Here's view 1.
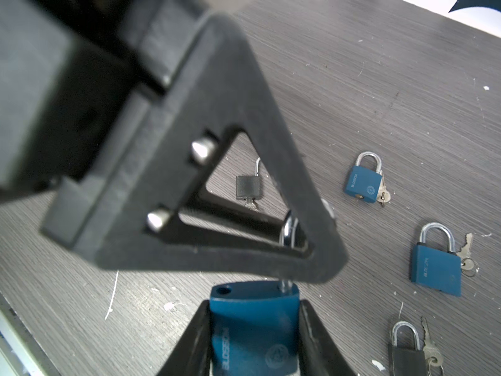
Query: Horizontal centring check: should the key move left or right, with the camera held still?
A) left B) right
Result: A) left
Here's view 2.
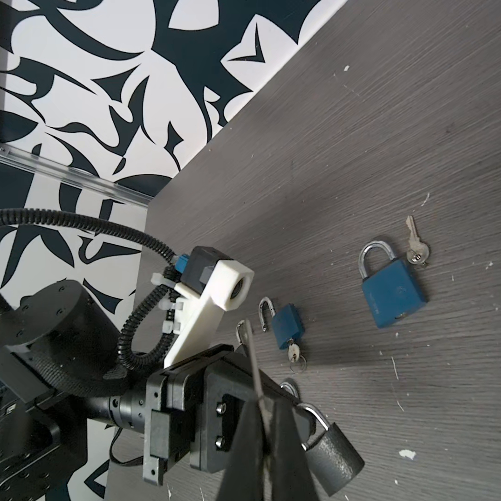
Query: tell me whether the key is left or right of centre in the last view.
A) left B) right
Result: B) right
